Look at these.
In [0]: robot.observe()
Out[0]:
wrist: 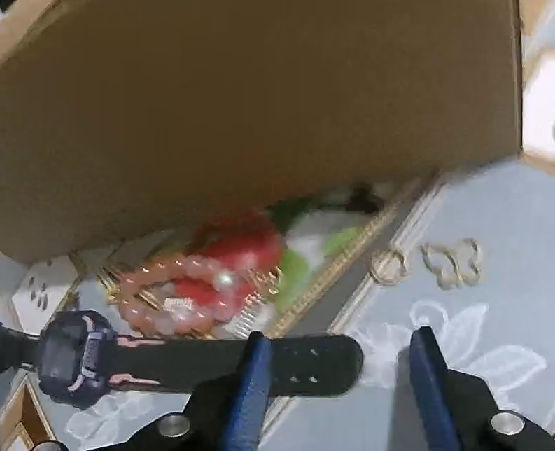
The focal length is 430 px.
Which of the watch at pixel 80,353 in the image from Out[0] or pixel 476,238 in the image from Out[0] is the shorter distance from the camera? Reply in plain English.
It's pixel 476,238 in the image from Out[0].
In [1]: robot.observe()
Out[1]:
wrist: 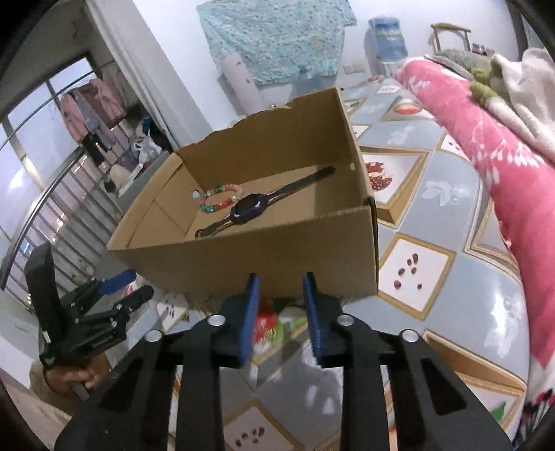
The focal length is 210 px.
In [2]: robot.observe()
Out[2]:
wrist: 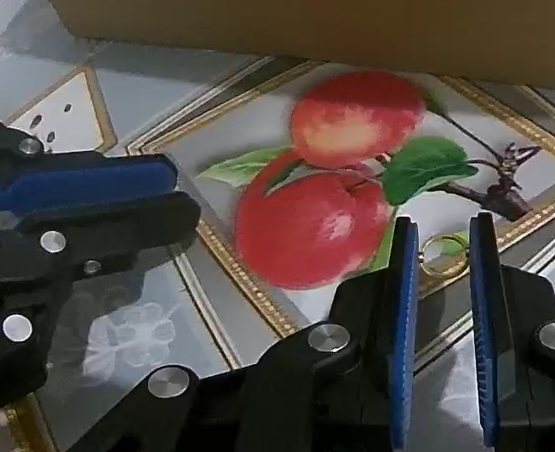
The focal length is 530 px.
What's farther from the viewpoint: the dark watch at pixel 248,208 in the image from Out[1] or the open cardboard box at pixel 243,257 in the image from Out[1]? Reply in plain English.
The more distant is the dark watch.
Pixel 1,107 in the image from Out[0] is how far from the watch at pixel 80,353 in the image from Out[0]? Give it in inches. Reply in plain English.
~4.2 inches
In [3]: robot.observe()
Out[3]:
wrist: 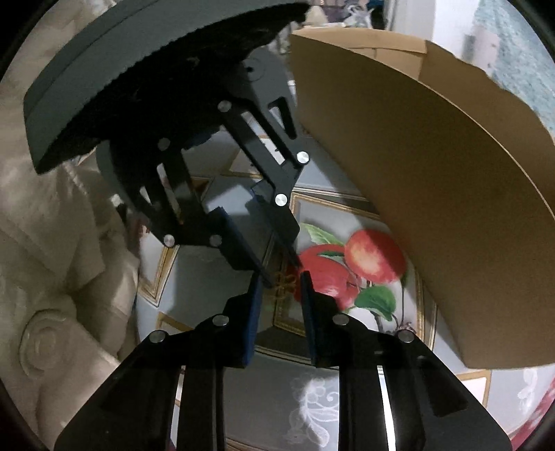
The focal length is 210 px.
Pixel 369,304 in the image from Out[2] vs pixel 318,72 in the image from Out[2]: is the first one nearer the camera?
yes
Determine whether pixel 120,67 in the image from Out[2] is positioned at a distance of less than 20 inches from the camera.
yes
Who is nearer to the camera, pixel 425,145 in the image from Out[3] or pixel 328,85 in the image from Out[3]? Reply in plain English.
Pixel 425,145 in the image from Out[3] is closest.
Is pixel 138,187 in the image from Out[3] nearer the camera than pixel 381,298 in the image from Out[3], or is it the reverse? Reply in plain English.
Pretty sure it's pixel 138,187 in the image from Out[3].
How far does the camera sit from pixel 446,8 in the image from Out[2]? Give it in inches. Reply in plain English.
About 6.0 inches.
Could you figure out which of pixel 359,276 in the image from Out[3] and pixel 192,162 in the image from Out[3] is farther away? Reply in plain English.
It's pixel 192,162 in the image from Out[3].
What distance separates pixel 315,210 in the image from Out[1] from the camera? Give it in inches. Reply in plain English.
10.1 inches or so.
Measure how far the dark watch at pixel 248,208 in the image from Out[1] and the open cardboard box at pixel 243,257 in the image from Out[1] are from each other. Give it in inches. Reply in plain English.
Looks like 6.0 inches.
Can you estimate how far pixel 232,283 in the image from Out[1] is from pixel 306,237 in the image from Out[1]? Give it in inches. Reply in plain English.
Close to 3.8 inches.
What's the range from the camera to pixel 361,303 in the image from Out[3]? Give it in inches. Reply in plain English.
That's 4.7 inches.
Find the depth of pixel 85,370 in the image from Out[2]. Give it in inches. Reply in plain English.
Close to 6.7 inches.
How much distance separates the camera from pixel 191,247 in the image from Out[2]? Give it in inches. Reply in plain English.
Estimated at 7.1 inches.
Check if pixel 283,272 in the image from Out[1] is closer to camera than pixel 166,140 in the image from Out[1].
yes
